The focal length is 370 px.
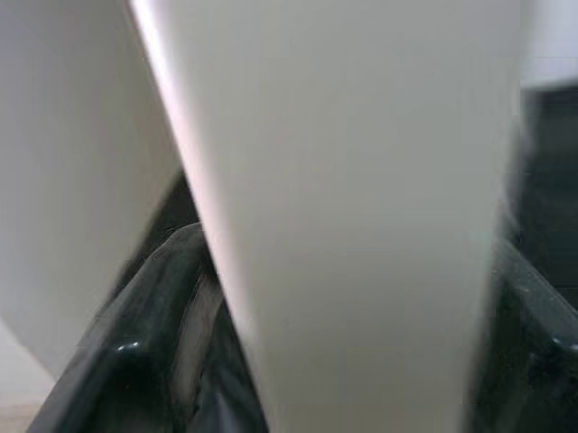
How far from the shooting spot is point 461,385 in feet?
0.218

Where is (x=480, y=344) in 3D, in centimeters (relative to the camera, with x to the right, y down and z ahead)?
(3.3, 2.3, 6.4)

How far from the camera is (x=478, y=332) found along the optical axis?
2.51 inches

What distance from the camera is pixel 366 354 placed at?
63 millimetres

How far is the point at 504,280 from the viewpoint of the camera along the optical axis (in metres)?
0.063

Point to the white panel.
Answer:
[361,180]

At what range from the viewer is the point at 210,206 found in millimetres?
58

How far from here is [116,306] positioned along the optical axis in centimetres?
6.0

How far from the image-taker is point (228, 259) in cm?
6.2

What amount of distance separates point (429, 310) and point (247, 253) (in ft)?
0.104

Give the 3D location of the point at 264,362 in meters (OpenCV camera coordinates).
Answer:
(-0.006, 0.027, 0.067)

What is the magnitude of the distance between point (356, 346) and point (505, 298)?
0.026 m

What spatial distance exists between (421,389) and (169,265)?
0.165ft

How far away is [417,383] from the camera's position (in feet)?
0.216
